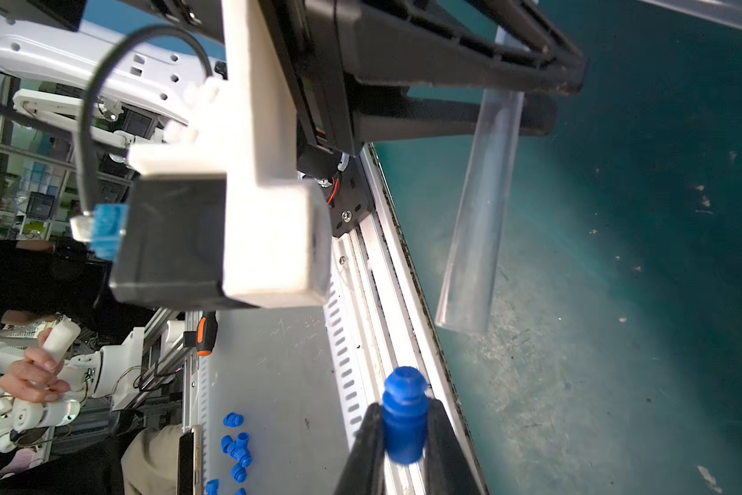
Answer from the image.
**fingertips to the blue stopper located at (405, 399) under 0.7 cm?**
No.

